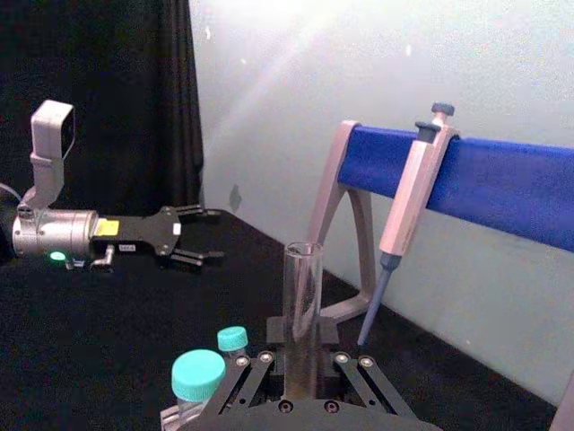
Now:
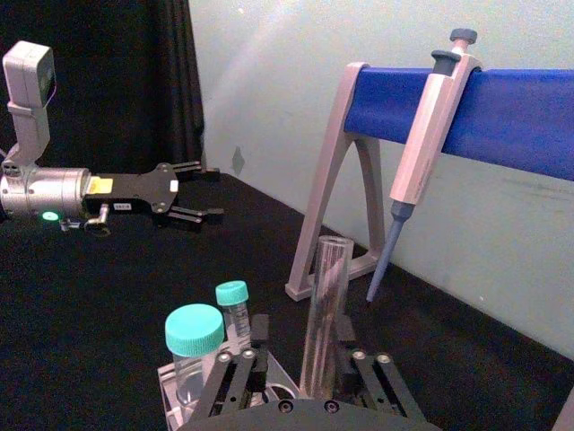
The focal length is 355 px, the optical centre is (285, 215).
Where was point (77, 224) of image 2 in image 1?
[81, 263]
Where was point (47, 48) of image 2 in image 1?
[71, 107]
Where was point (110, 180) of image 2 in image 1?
[116, 223]
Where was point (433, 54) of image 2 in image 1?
[416, 124]
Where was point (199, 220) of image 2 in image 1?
[200, 263]
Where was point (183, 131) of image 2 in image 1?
[183, 168]
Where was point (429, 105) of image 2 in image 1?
[414, 168]
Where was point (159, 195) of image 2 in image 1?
[162, 237]
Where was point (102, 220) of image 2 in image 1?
[108, 261]
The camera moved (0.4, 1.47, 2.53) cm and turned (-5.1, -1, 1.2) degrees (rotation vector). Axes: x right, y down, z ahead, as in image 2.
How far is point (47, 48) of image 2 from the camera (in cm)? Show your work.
Match in image 1: (71, 107)
Lens distortion: small
Without the rotation = (71, 107) rotated by (5.1, 1, -1.2) degrees = (70, 77)
Disparity in y = 77 − 48 = 29 px
Pixels from centre = 77 − 215 = -138 px
Depth = (focal length × move down − pixels from centre × move ahead) ÷ disparity = (355 × 1.47 − (-138) × 2.53) ÷ 29 = (521.85 − (-349.14)) ÷ 29 = 870.99 ÷ 29 = 30.0 cm
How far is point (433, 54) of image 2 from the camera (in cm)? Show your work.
Match in image 1: (416, 124)
Lens distortion: small
Without the rotation = (416, 124) rotated by (5.1, 1, -1.2) degrees = (425, 86)
Disparity in y = 86 − 54 = 32 px
Pixels from centre = 86 − 215 = -129 px
Depth = (focal length × move down − pixels from centre × move ahead) ÷ disparity = (355 × 1.47 − (-129) × 2.53) ÷ 32 = (521.85 − (-326.37)) ÷ 32 = 848.22 ÷ 32 = 26.5 cm
